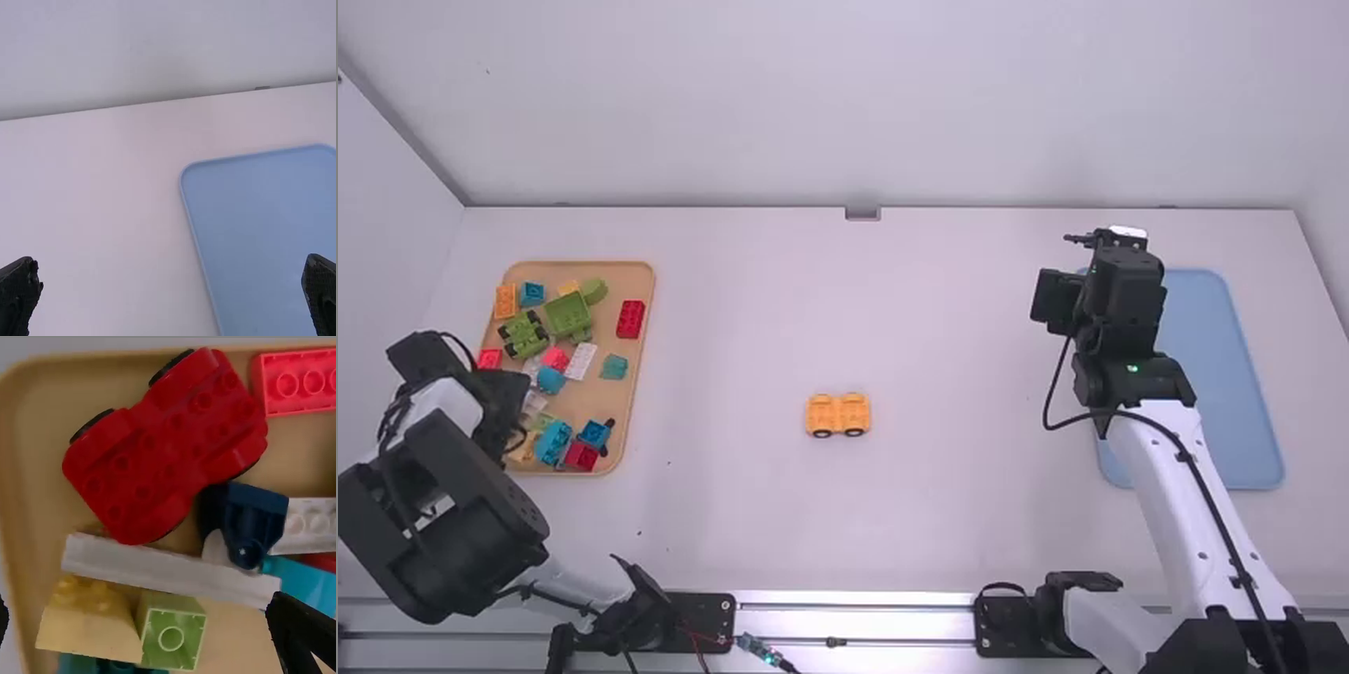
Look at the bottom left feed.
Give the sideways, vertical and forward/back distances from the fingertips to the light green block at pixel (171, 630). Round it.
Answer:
2cm to the right / 4cm down / 3cm forward
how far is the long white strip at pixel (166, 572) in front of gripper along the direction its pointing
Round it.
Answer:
Approx. 3cm
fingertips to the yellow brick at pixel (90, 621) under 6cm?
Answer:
Yes
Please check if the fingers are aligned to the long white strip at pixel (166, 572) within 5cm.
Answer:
Yes
